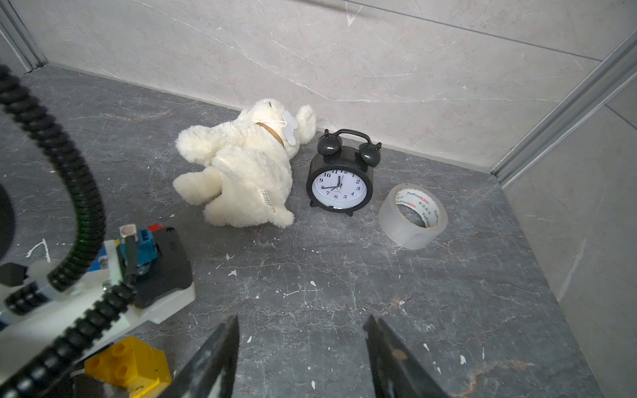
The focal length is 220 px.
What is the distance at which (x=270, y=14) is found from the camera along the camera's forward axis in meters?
0.407

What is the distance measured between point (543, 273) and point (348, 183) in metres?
0.391

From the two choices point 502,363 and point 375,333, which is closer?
point 375,333

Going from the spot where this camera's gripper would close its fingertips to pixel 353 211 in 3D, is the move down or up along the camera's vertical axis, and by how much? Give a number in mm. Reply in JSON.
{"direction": "up", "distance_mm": 32}

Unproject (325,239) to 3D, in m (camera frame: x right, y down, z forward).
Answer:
(0.030, 0.060, 0.354)

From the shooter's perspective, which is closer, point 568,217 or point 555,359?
point 555,359

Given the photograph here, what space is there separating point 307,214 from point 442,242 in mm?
238

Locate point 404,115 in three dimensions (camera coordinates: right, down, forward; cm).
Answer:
(21.5, -17.2, 49.0)

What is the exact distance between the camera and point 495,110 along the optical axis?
0.452 m

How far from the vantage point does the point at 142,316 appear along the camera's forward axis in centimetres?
11.1

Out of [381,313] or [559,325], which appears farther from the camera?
[559,325]

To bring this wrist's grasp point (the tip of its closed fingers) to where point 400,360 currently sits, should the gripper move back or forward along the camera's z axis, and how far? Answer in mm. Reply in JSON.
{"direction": "back", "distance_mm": 31}

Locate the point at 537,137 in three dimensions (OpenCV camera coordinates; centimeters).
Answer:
(47.4, -11.9, 45.7)

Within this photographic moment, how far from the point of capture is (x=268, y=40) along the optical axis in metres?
0.437

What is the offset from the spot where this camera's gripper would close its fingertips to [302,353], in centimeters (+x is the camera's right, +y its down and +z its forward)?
(-0.5, 11.7, 16.6)

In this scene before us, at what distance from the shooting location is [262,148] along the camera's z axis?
30.8 centimetres

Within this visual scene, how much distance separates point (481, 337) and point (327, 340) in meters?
0.215

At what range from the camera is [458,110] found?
0.464 metres

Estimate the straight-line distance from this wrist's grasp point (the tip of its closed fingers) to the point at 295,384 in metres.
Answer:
0.203

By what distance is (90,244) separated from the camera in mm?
85

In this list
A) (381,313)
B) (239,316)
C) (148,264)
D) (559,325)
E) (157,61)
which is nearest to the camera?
(148,264)

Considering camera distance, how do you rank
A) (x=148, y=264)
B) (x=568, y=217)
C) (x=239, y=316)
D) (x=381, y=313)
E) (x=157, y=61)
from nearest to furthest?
(x=148, y=264)
(x=239, y=316)
(x=381, y=313)
(x=568, y=217)
(x=157, y=61)

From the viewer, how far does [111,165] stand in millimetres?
377

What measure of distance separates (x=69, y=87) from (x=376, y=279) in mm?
720

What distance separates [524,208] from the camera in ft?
1.573

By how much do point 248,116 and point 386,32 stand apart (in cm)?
28.0

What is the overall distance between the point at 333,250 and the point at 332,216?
6.0 centimetres
